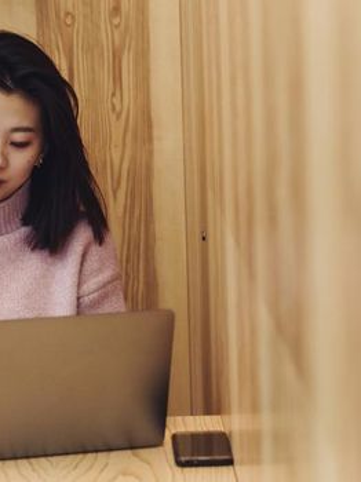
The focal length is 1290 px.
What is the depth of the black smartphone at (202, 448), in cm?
177.2
